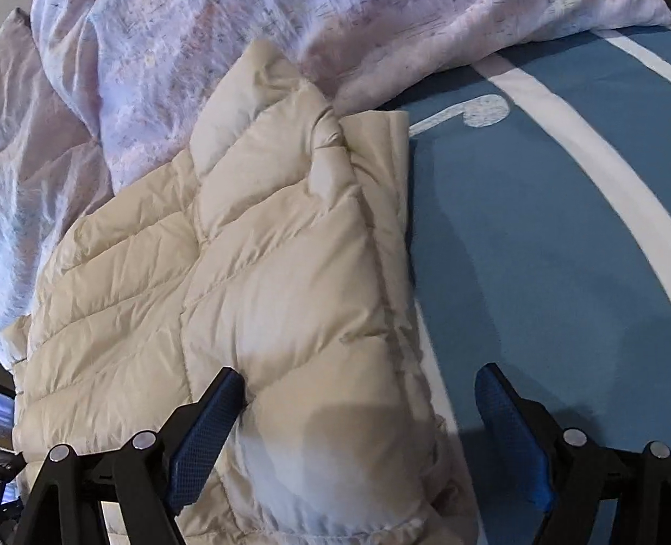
In this photo, of pixel (x=506, y=417) and pixel (x=306, y=145), the one closer to the camera is pixel (x=506, y=417).
The distance from the camera to pixel (x=288, y=22) is 0.17 m.
Measured from the camera, pixel (x=494, y=82) is 0.18 m away.
Of pixel (x=535, y=57) and pixel (x=595, y=152), the more remote from the camera is pixel (x=535, y=57).
The estimated depth of pixel (x=102, y=172) from the camera is 0.30 m.
